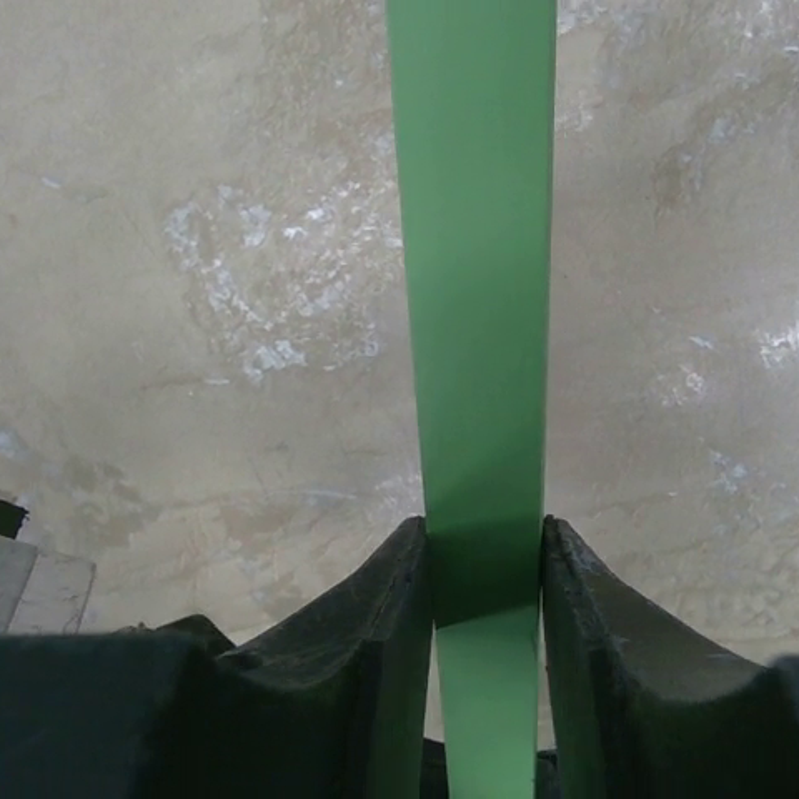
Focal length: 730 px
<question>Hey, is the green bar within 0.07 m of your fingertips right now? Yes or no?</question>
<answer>No</answer>
